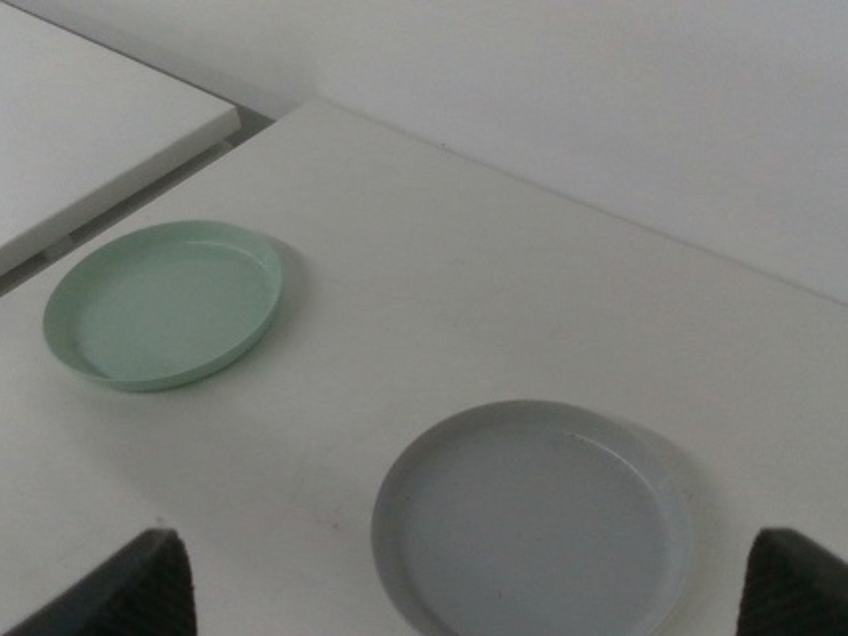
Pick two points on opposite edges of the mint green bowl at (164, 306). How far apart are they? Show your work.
Actual size: about 18.5 cm
Opposite edges: (47, 345), (280, 267)
Apparent size = sqrt((280 - 47)^2 + (345 - 267)^2) = 246 px
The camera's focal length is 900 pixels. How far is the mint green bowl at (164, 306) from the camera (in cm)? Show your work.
Depth = focal length * actual size / apparent size = 900 * 18.5 / 246 = 67.7 cm
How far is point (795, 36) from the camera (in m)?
0.550
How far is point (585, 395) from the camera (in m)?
0.615
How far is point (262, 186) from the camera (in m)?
0.826
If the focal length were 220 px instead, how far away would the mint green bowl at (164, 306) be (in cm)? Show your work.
Depth = focal length * actual size / apparent size = 220 * 18.5 / 246 = 16.5 cm
